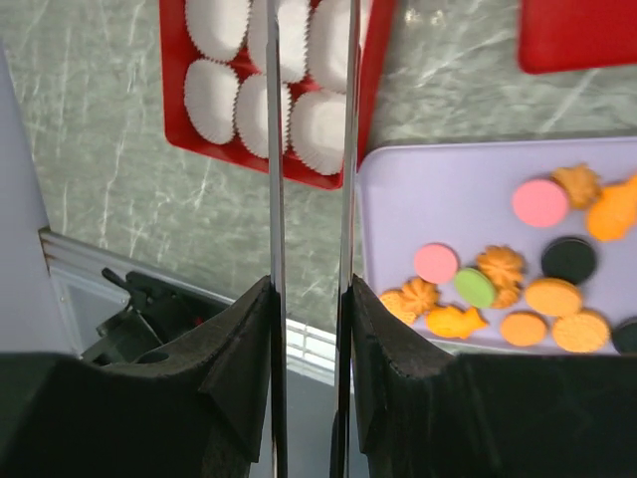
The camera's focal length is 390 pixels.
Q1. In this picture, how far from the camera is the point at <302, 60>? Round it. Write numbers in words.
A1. Thirty-seven centimetres

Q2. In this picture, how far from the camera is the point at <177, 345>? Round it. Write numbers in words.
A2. Eight centimetres

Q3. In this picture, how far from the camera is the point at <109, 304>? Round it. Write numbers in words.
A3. Sixty-seven centimetres

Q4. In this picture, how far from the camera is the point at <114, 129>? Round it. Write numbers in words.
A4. Fifty-one centimetres

